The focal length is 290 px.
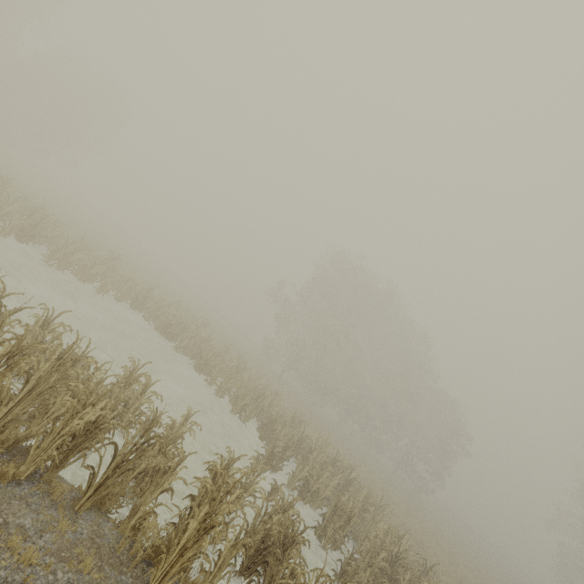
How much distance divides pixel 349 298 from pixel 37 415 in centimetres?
2819

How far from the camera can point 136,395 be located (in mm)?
7863

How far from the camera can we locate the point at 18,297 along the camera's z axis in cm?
1078

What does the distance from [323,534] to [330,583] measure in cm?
446

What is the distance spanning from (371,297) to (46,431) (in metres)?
32.9

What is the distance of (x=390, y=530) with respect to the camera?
37.4ft

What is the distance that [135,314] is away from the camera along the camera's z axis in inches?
726

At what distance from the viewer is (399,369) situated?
111ft

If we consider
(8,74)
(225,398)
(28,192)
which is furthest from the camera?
(8,74)

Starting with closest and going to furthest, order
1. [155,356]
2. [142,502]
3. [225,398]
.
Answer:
[142,502] < [155,356] < [225,398]

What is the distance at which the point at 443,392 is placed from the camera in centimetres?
3469

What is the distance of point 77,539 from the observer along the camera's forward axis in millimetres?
4320

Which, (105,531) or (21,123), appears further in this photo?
(21,123)

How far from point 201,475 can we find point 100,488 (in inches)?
207

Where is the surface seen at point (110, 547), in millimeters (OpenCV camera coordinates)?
(-2837, 4010, 4574)

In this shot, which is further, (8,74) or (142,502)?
(8,74)

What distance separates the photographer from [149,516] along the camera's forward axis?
525cm

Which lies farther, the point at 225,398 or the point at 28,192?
the point at 28,192

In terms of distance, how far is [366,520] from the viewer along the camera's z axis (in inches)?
500

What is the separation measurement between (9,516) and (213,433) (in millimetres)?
9002
